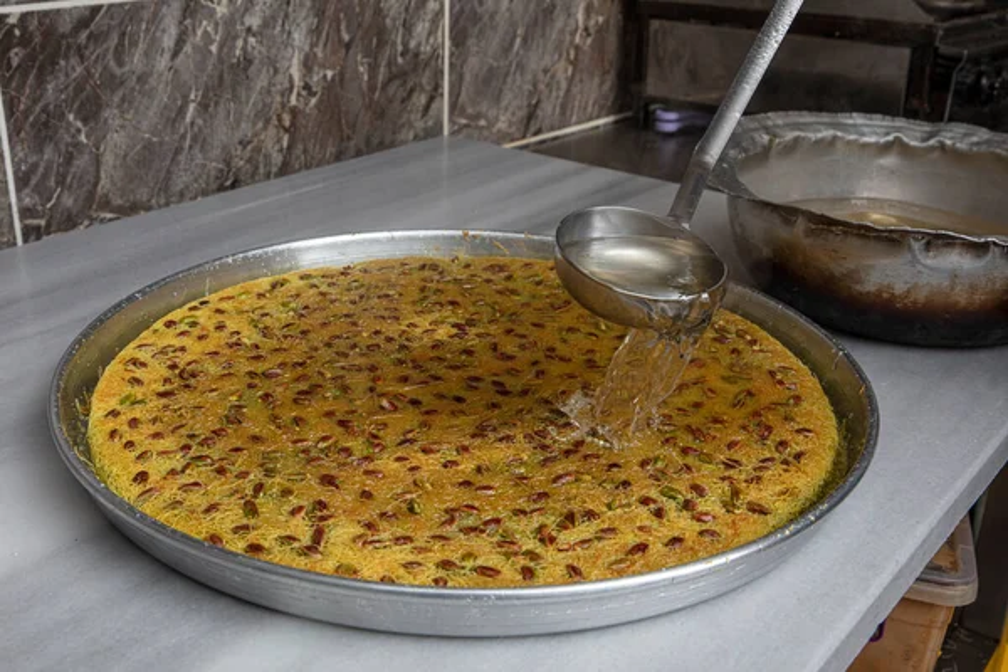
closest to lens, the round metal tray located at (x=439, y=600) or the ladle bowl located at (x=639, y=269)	the round metal tray
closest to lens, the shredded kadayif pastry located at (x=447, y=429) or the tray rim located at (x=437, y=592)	the tray rim
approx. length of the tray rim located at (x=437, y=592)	52.3 centimetres
